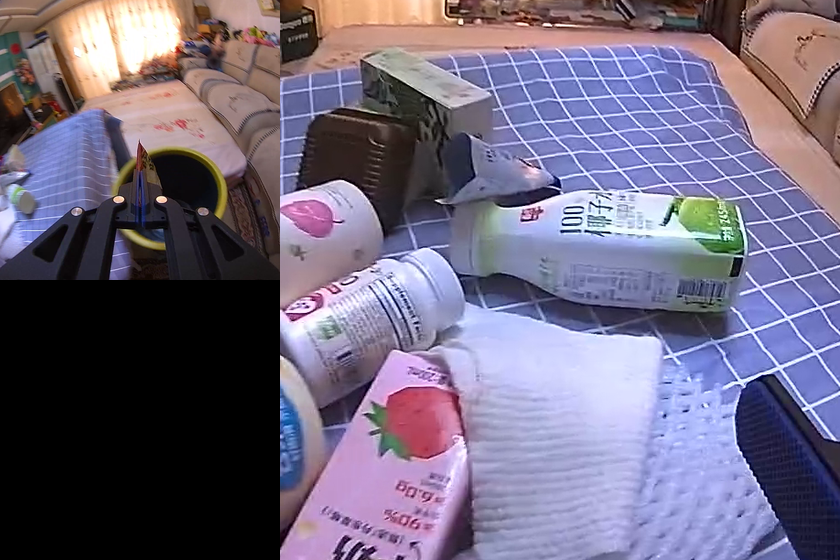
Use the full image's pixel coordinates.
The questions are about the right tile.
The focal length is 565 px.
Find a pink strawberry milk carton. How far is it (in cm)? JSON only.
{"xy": [367, 525], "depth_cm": 16.2}
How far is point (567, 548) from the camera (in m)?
0.164
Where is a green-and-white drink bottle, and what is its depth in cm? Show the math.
Pixel: (605, 251)
Opposite edges: (450, 238), (745, 257)
Apparent size = sqrt((745 - 450)**2 + (257 - 238)**2) = 296 px
Physical size ~ 15.0 cm
Distance = focal length * physical size / apparent size = 565 * 15.0 / 296 = 28.6 cm
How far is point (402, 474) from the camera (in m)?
0.178
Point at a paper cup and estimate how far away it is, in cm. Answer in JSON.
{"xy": [284, 251], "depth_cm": 23.8}
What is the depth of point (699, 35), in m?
2.370
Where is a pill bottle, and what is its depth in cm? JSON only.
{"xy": [367, 315], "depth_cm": 23.1}
